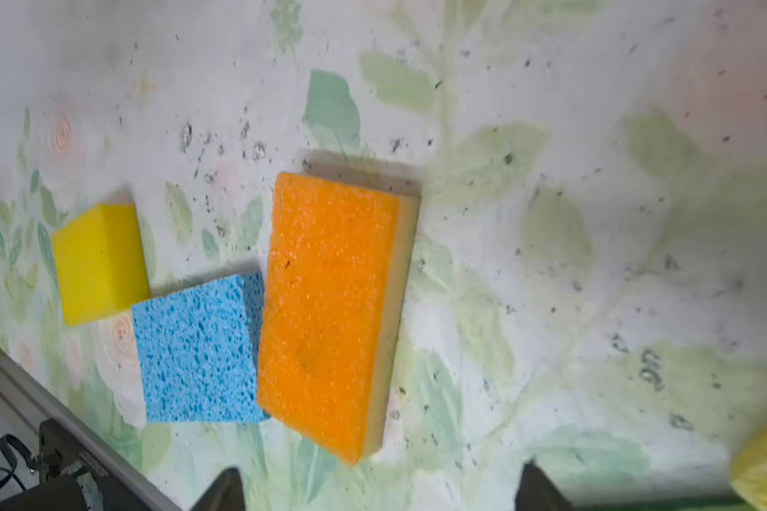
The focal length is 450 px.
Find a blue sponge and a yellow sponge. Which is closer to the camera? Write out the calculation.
Blue sponge: pixel (195, 327), depth: about 27.0 cm
Yellow sponge: pixel (102, 275), depth: about 30.7 cm
Comparison: 27.0 < 30.7
Answer: blue sponge
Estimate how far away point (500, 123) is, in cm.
17.3
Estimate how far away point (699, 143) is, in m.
0.139
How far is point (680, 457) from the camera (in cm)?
14.6
